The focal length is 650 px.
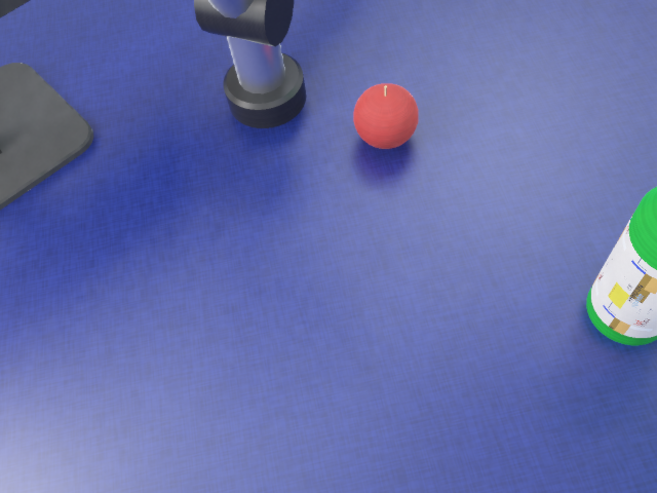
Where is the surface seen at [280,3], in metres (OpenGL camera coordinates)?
(-0.041, 0.207, -0.553)

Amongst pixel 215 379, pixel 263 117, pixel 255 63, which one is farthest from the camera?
pixel 263 117

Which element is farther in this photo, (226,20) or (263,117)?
(263,117)

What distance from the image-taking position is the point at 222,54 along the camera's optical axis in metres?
0.707

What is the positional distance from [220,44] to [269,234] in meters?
0.260

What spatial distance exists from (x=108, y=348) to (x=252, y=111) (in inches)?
10.06

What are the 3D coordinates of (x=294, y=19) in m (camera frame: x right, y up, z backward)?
(-0.039, 0.255, -0.727)

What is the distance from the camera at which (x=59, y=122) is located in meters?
0.662

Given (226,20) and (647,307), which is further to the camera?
(226,20)

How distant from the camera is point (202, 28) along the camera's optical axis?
567 millimetres

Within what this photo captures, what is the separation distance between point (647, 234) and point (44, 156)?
54.1 cm

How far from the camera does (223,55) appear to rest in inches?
27.81

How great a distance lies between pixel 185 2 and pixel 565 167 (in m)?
0.470

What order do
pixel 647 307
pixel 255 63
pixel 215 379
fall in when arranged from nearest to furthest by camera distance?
pixel 647 307 → pixel 215 379 → pixel 255 63

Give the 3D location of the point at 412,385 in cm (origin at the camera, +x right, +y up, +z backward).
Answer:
(6.5, -10.7, -50.0)

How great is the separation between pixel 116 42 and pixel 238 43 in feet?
0.758

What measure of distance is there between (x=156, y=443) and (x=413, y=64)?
44.4cm

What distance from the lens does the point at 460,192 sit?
58.8 cm

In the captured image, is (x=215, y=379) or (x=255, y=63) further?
(x=255, y=63)

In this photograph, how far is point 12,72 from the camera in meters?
0.707

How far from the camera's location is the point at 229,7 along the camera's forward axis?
52.4cm

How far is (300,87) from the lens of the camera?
0.630 metres

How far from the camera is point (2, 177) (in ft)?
2.070
